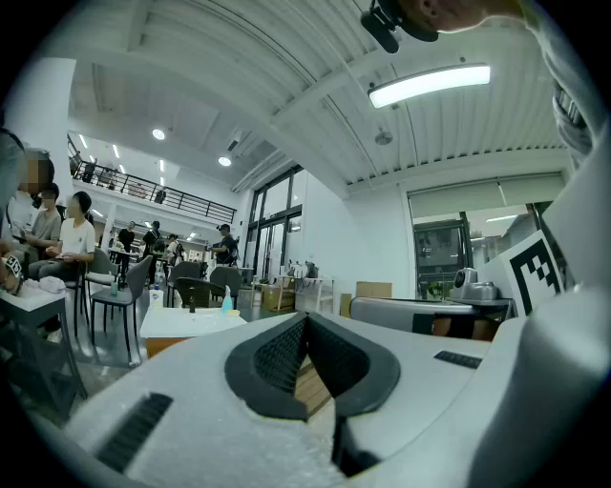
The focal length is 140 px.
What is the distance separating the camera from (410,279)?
1862mm

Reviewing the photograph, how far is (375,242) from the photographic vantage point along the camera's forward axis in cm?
236.6

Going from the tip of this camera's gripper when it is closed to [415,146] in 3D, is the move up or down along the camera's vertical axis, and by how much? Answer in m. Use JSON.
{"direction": "up", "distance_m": 1.444}

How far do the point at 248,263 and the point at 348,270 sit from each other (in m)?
4.340

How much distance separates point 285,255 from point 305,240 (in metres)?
1.127

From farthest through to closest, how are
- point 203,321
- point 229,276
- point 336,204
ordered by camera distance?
point 336,204
point 229,276
point 203,321

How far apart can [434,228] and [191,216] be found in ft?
24.926

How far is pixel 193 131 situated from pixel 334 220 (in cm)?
610.4

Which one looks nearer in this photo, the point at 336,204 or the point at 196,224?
the point at 336,204

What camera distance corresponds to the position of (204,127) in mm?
3741

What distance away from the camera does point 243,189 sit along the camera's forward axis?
21.653ft

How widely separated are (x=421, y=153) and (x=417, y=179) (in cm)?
46.2

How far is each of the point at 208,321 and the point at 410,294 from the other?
2454 mm

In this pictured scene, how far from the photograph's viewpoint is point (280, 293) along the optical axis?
2.796m

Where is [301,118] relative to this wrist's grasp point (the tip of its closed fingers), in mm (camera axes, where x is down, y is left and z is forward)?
(-1533, 54, 1321)

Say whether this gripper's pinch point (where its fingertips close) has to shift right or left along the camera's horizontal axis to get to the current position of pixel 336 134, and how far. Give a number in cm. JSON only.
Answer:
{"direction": "right", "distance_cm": 41.5}

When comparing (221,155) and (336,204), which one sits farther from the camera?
(221,155)

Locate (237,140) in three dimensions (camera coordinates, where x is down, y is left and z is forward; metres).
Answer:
(-3.223, 2.171, 3.817)

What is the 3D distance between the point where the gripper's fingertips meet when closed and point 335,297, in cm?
265.8

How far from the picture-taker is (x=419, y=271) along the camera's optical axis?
75.92 inches

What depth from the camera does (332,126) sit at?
1.525 m

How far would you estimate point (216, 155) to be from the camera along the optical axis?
5102 millimetres

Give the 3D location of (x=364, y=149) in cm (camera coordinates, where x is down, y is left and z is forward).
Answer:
(-136.1, -87.5, 183.4)

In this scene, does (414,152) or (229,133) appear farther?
(229,133)

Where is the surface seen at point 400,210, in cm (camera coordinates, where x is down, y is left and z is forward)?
(-52.3, -162.5, 216.6)

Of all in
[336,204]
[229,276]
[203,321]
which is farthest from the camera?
[336,204]

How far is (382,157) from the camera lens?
1.957m
